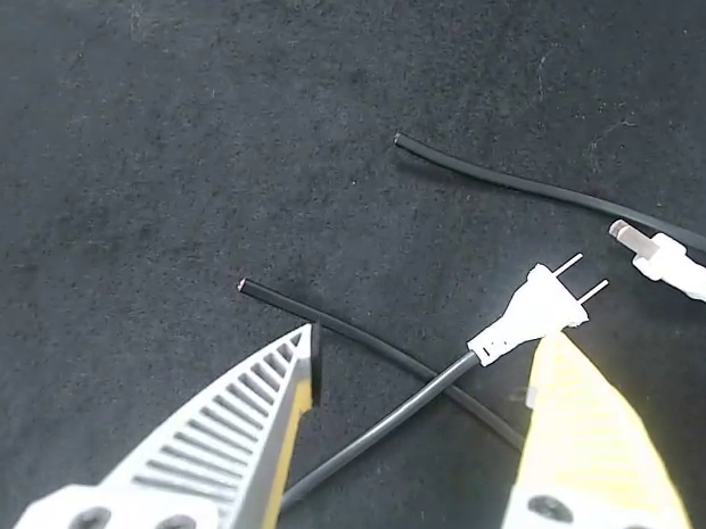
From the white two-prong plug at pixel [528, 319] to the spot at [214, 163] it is 13 cm.
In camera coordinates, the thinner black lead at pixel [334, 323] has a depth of 19 cm.
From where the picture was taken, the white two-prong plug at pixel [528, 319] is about 18 cm away.
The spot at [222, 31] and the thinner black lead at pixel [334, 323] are 14 cm apart.
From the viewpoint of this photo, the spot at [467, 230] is 20 cm away.
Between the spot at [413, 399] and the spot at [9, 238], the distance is 17 cm.
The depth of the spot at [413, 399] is 18 cm.
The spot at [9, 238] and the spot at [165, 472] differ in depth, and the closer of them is the spot at [165, 472].
